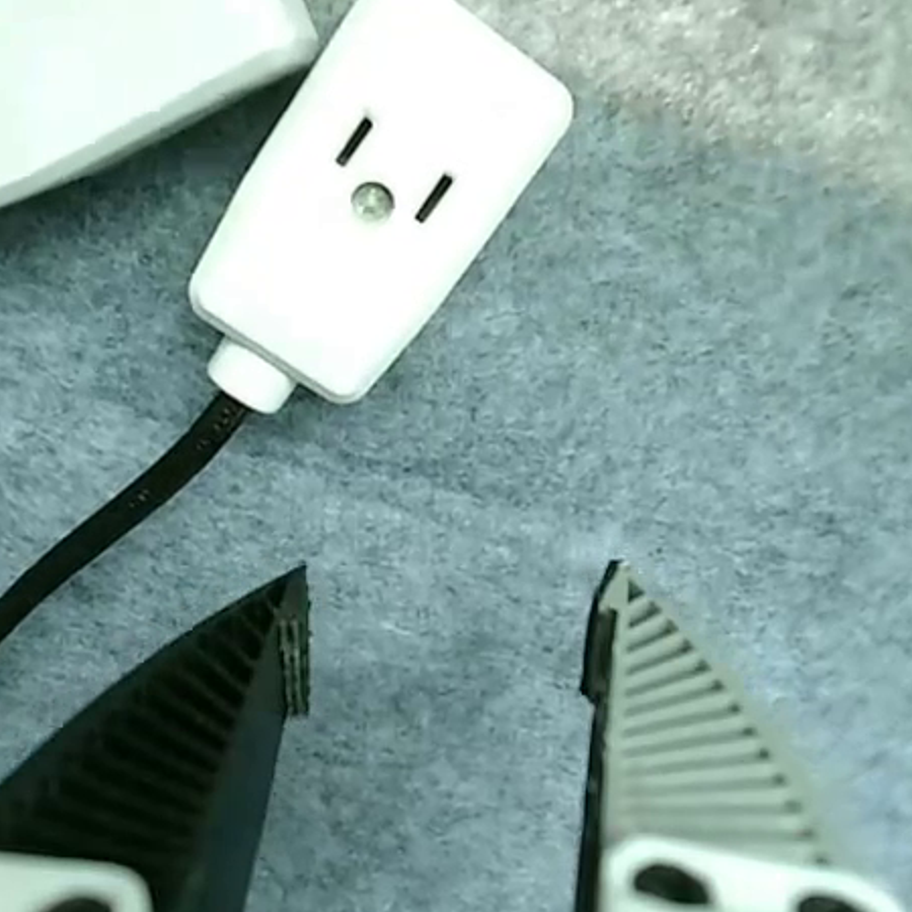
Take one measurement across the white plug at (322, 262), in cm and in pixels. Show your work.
Actual size ~ 5.7 cm
Endpoints: (230, 394), (488, 28)
Size in pixels = sqrt((488 - 230)**2 + (394 - 28)**2) = 448 px
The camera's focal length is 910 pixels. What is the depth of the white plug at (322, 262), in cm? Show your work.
Depth = focal length * actual size / size in pixels = 910 * 5.7 / 448 = 11.6 cm
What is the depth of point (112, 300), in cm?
14.5
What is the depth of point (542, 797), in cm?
18.0
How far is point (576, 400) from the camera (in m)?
0.149
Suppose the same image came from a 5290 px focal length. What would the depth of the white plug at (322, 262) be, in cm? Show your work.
Depth = focal length * actual size / size in pixels = 5290 * 5.7 / 448 = 67.3 cm
